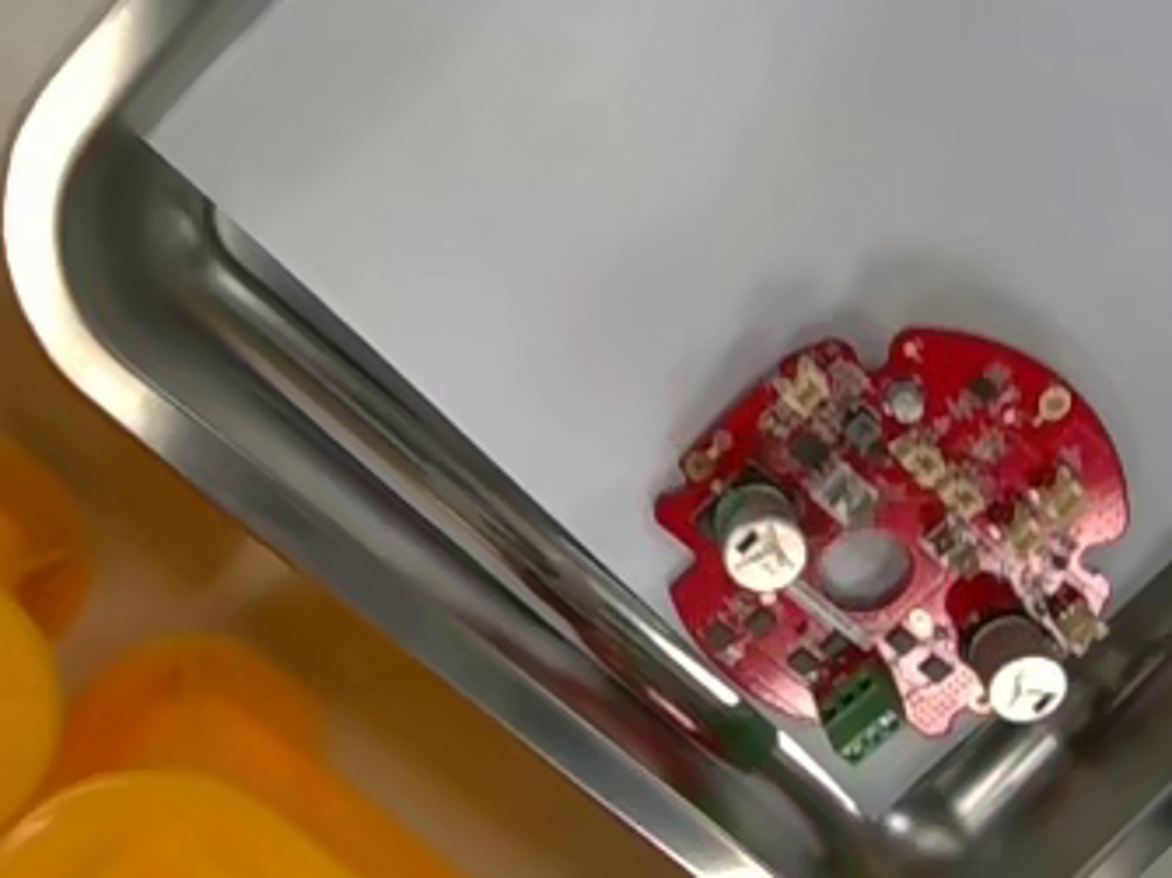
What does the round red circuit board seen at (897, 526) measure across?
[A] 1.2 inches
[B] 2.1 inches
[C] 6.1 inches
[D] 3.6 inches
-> [D]
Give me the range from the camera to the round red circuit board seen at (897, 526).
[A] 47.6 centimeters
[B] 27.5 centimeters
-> [B]
